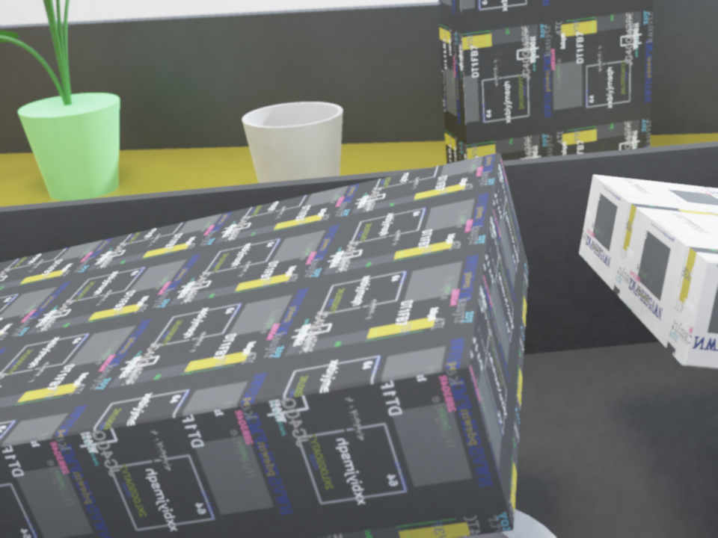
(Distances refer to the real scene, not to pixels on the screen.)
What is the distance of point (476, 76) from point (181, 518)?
0.601 m

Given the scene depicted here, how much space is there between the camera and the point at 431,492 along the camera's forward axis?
12.58 inches

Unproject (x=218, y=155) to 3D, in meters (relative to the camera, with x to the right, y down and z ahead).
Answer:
(-0.145, -0.118, 1.131)

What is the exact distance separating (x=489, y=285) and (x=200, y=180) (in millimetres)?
716

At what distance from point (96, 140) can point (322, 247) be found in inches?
24.87

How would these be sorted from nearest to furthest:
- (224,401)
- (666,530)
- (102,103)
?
(224,401) < (666,530) < (102,103)

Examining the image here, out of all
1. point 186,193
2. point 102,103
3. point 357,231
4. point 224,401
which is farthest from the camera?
point 102,103

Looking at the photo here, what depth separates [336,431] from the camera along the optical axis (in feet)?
1.038

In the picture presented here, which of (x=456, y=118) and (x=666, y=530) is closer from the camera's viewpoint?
(x=666, y=530)

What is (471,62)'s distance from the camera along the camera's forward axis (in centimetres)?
86.8

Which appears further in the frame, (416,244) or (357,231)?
(357,231)

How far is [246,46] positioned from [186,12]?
224.8 cm

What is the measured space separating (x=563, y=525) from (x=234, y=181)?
0.621 meters

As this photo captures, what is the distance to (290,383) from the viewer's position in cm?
32.1

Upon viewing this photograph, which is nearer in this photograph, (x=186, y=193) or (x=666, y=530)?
(x=666, y=530)

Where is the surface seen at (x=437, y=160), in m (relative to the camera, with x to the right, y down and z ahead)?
(0.076, -0.104, 1.049)

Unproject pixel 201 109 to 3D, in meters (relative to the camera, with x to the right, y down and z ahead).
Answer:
(-0.164, -0.167, 1.145)

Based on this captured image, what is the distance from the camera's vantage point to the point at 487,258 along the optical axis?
375mm

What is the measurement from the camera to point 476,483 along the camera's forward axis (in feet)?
1.036

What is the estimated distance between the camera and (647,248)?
0.450m

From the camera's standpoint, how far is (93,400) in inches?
13.78

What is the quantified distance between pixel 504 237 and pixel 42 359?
18.0cm

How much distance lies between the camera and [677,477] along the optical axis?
516 millimetres
